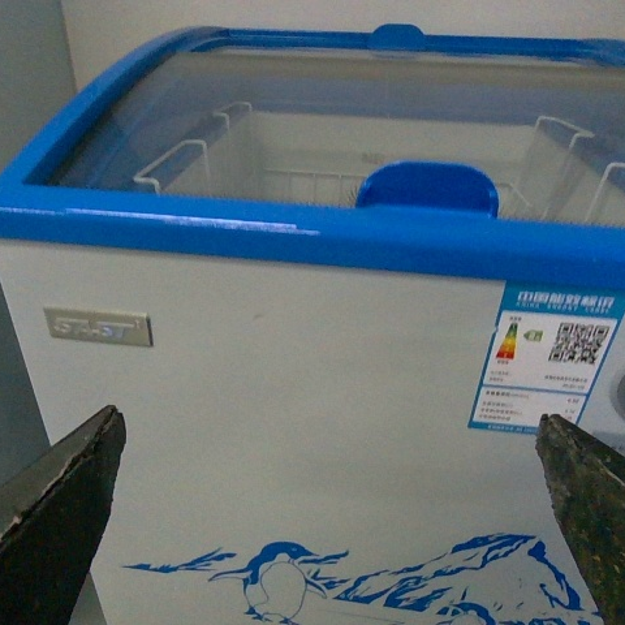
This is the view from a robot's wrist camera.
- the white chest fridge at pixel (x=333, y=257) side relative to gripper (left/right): right
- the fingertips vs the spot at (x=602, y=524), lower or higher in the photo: higher
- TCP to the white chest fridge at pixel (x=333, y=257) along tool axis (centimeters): 18.7
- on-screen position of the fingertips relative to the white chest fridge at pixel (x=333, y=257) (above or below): below
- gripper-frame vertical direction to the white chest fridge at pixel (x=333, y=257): down
